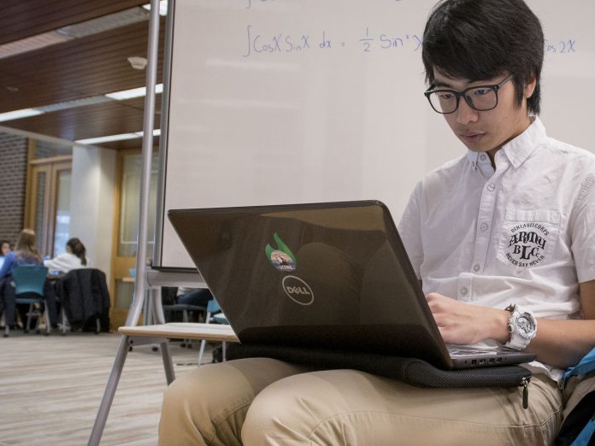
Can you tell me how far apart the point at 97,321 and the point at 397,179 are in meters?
7.95

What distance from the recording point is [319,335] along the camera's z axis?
111 centimetres

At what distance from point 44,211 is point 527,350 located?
11.2 meters

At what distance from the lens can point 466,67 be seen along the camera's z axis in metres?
1.24

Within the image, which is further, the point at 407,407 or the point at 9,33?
the point at 9,33

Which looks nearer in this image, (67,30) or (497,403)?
(497,403)

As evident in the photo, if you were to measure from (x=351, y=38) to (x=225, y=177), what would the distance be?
1.76ft

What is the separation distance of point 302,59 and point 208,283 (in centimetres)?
104

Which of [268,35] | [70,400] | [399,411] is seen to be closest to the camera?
[399,411]

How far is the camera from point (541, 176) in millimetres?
1299

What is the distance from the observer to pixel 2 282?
8.55m

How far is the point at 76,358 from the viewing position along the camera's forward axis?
634 cm

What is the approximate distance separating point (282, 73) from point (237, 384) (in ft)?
3.73

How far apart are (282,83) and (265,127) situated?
0.14m

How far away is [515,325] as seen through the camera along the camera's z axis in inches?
43.7

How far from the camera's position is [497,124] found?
1286 millimetres

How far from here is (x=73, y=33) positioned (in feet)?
19.7

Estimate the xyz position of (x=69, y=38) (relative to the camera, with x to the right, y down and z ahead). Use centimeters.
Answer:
(-196, -159, 611)

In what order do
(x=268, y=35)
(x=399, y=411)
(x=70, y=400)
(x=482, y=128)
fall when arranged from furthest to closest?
(x=70, y=400) > (x=268, y=35) > (x=482, y=128) > (x=399, y=411)

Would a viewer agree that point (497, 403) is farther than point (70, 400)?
No

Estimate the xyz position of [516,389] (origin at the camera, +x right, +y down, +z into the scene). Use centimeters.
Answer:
(34, 26, 111)

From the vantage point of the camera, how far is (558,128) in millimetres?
1751

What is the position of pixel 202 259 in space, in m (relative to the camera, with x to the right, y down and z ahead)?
(-0.15, 0.06, 1.12)
